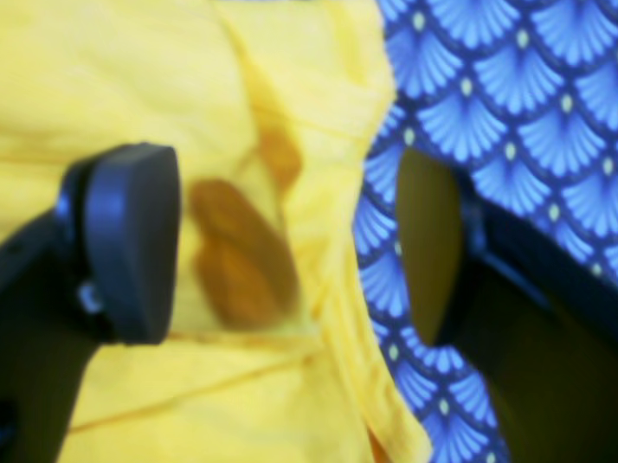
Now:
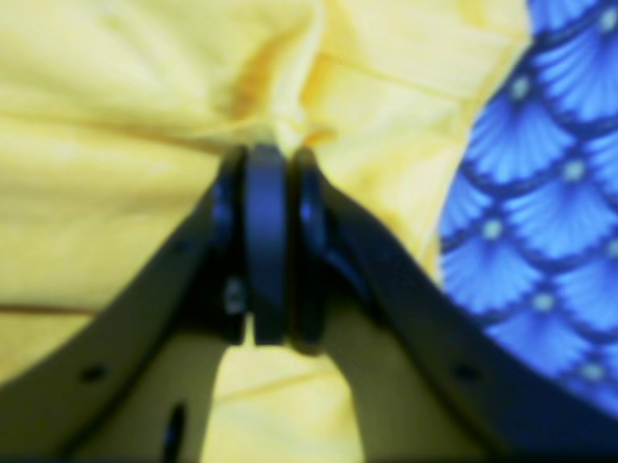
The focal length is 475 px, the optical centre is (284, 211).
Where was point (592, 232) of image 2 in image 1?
hidden
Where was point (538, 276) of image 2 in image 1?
hidden
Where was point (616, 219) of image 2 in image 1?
hidden
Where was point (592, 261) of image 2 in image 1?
hidden
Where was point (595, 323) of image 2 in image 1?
hidden
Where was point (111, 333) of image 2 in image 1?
on the gripper
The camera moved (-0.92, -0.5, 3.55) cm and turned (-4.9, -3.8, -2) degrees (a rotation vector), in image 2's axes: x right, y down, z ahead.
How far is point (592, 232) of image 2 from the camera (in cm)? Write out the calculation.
Match in image 1: hidden, so can't triangulate
Depth ≈ 14.3 cm
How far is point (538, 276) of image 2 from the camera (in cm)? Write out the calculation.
Match in image 1: hidden, so can't triangulate
Depth ≈ 14.5 cm
